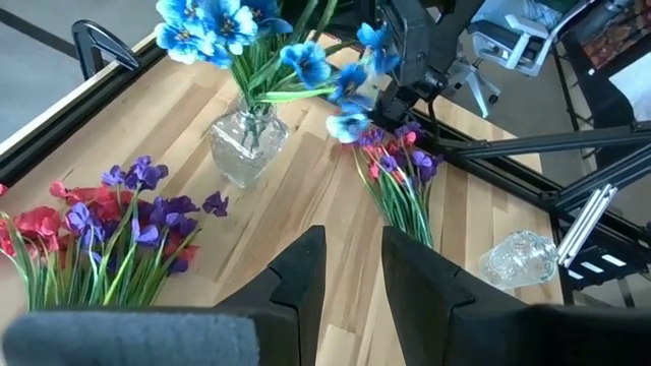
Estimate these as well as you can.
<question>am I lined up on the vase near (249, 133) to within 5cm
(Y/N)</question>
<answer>N</answer>
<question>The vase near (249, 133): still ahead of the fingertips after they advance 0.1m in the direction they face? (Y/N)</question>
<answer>Y</answer>
